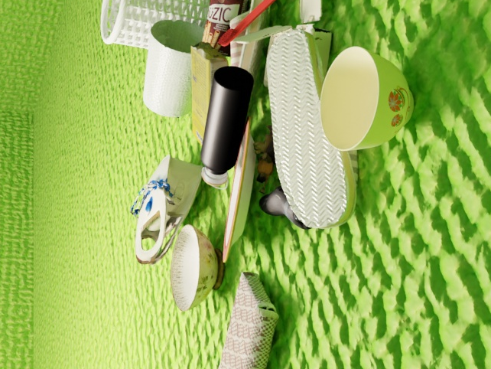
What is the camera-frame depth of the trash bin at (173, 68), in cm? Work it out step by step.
Edge pixels: (178, 20), (160, 115)
Actual size across the line of sight ≈ 19.6 cm
Size in pixels = √((178 - 160)² + (115 - 20)²) = 97 px
Focal length ≈ 700 px
Distance from the camera = focal length · actual size / size in pixels = 700 · 19.6 / 97 = 141.4 cm
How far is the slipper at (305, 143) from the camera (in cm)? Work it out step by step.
Edge pixels: (297, 28), (322, 229)
Actual size across the line of sight ≈ 26.5 cm
Size in pixels = √((322 - 297)² + (229 - 28)²) = 203 px
Distance from the camera = focal length · actual size / size in pixels = 700 · 26.5 / 203 = 91.4 cm
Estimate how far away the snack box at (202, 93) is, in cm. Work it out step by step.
Edge pixels: (201, 41), (201, 144)
Actual size across the line of sight ≈ 17.8 cm
Size in pixels = 144 - 41 = 103 px
Distance from the camera = focal length · actual size / size in pixels = 700 · 17.8 / 103 = 121.0 cm
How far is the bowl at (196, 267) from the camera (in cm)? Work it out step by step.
Edge pixels: (186, 224), (186, 311)
Actual size across the line of sight ≈ 15.1 cm
Size in pixels = 311 - 224 = 87 px
Distance from the camera = focal length · actual size / size in pixels = 700 · 15.1 / 87 = 121.5 cm
